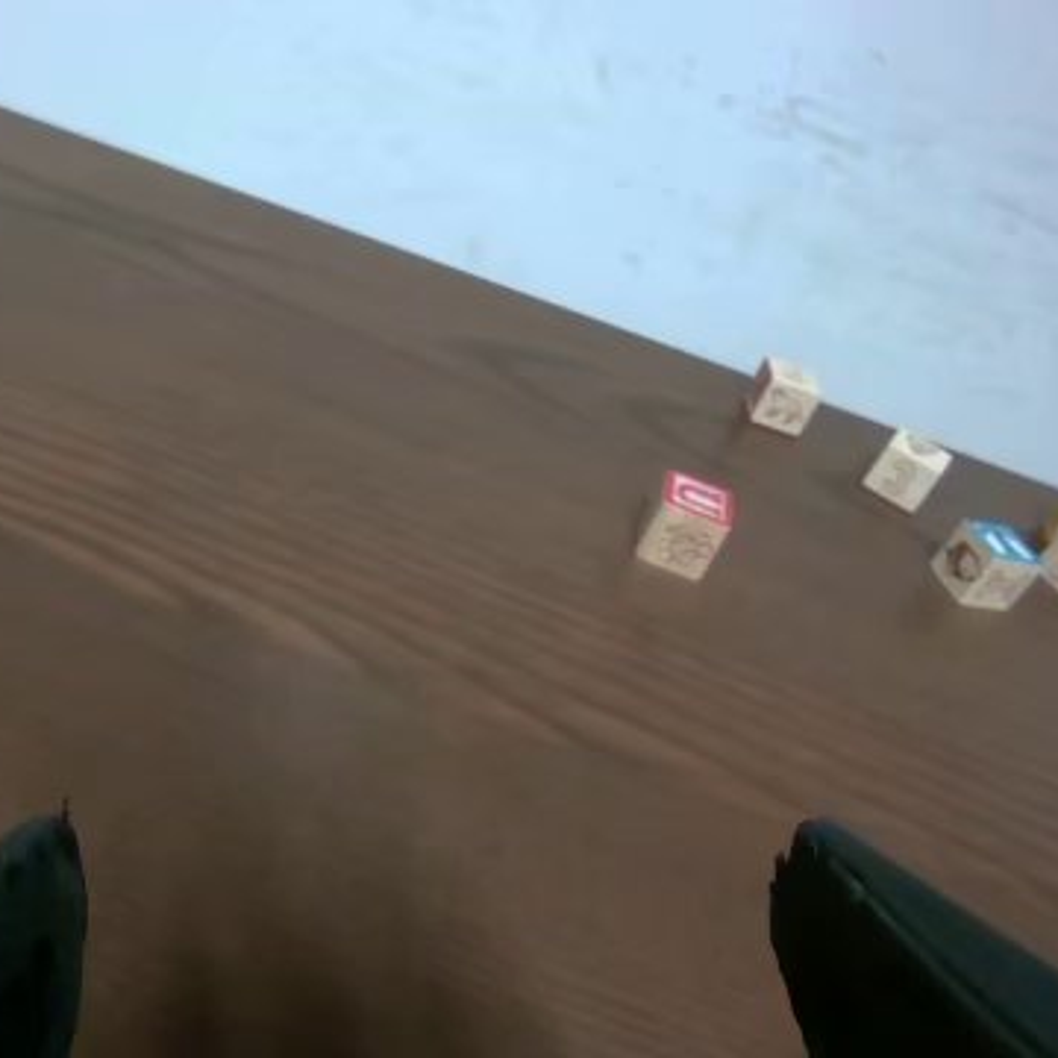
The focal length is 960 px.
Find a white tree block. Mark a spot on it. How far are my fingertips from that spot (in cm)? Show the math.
Where the fingertips would meet: pixel (424, 867), depth ≈ 9.5 cm
White tree block: pixel (912, 465), depth ≈ 49.5 cm
Ahead = object depth - fingertip depth = 49.5 - 9.5 = 40.0 cm
Right of the fingertips ≈ 25.0 cm
Down from the fingertips ≈ -6.7 cm
Total distance = √(ahead² + right² + down²) = √(40.0² + 25.0² + (-6.7)²) = 47.6 cm
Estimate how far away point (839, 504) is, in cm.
49.0
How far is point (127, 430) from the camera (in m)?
0.368
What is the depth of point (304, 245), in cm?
54.6
